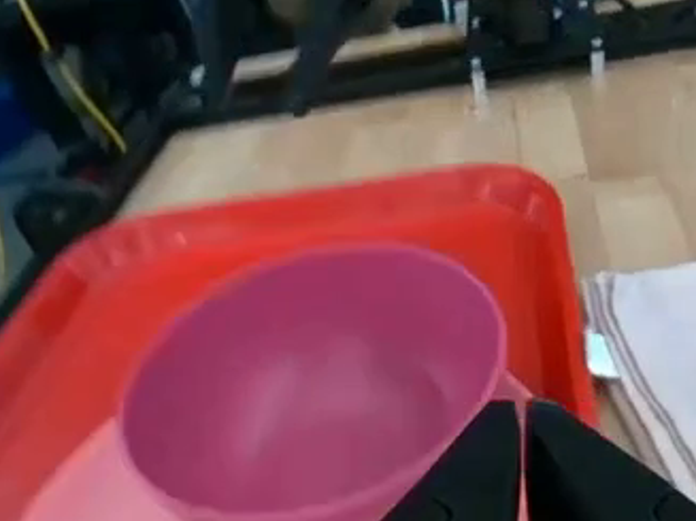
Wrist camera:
[INFO] the point at (565, 264) distance from viewpoint (cm): 37.0
[INFO] range to the point at (86, 156) (cm): 287.1
[INFO] farther object (the point at (71, 75) | the point at (164, 107)): point at (71, 75)
[INFO] real distance the point at (164, 107) to the point at (45, 439) (cm): 43.0
